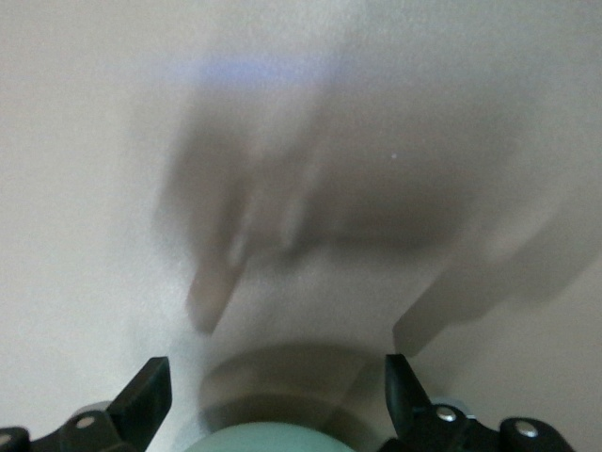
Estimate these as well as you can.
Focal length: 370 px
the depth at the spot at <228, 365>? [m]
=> 0.17 m
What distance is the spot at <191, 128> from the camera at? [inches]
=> 5 in
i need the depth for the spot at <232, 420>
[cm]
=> 19 cm
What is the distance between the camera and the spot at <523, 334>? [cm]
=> 15 cm
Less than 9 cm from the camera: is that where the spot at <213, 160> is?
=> No
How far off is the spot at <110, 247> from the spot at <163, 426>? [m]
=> 0.11 m
